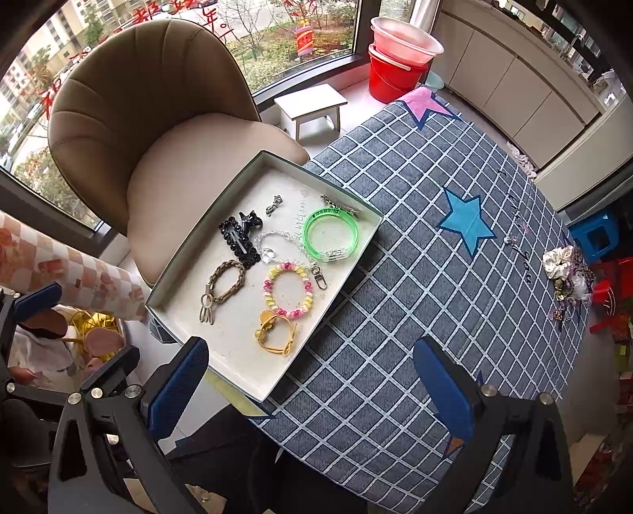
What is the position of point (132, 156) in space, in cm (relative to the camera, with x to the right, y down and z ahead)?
(-51.9, -33.4, 51.3)

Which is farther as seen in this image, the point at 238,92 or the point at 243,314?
the point at 238,92

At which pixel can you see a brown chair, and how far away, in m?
[158,131], 0.530 m

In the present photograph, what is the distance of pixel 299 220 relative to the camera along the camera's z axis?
0.345 m

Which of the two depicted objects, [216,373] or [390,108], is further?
[390,108]

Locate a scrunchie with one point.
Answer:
(560, 263)

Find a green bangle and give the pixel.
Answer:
(332,235)

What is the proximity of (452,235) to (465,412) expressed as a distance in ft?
1.165

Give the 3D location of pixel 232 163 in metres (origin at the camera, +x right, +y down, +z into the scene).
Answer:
(-0.184, -0.252, 0.514)

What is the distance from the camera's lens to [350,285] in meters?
0.329

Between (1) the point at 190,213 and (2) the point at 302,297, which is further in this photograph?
(1) the point at 190,213

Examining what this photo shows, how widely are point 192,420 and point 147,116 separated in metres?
1.091

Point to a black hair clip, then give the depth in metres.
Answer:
(239,241), 0.330 metres

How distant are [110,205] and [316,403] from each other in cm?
62.6

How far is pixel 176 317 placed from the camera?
0.314m

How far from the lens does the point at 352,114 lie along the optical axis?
1125mm

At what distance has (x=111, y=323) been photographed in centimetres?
80.4

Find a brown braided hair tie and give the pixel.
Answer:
[226,283]

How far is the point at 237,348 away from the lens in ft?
1.000

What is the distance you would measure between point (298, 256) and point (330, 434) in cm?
25.5

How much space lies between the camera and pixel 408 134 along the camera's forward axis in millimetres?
397

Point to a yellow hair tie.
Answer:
(275, 332)

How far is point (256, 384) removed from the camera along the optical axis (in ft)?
0.968
